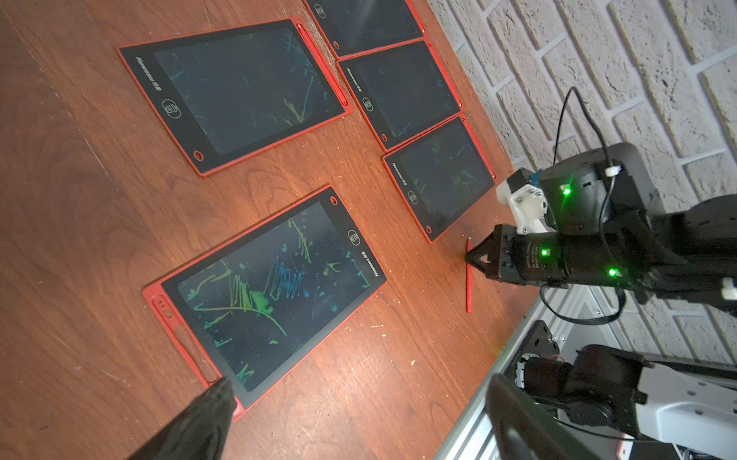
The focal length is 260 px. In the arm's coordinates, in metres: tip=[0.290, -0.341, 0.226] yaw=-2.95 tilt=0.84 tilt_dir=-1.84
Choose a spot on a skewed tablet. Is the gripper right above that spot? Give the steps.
Skewed tablet: at (441, 173)
Where the gripper would land: (278, 336)
Error right in the picture ≈ 0.239 m
Error up in the picture ≈ 0.227 m
Picture right, in the arm's axes = (cos(yaw), sin(yaw)) = (cos(-2.95), sin(-2.95)) = (-0.982, -0.190)
Picture up, in the arm's axes = (-sin(yaw), cos(yaw)) = (0.190, -0.982)
Move = error right × picture right + error up × picture up = 0.239 × (-0.982, -0.190) + 0.227 × (0.190, -0.982) = (-0.192, -0.268) m
Target = tip + move = (0.290, -0.341) + (-0.192, -0.268) = (0.098, -0.609) m
Distance to move = √((-0.192)² + (-0.268)²) = 0.330 m
Lined up (within 0.02 m)? 0.330 ≥ 0.02, so no
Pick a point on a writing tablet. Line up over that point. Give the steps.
Writing tablet: at (239, 88)
Where the gripper would land: (278, 336)
Error right in the picture ≈ -0.066 m
Error up in the picture ≈ 0.262 m
Picture right, in the arm's axes = (cos(yaw), sin(yaw)) = (cos(-2.95), sin(-2.95)) = (-0.982, -0.190)
Picture up, in the arm's axes = (-sin(yaw), cos(yaw)) = (0.190, -0.982)
Move = error right × picture right + error up × picture up = -0.066 × (-0.982, -0.190) + 0.262 × (0.190, -0.982) = (0.115, -0.245) m
Target = tip + move = (0.290, -0.341) + (0.115, -0.245) = (0.405, -0.586) m
Distance to move = √(0.115² + (-0.245)²) = 0.271 m
Lined up before moving (within 0.02 m)? 0.271 ≥ 0.02, so no
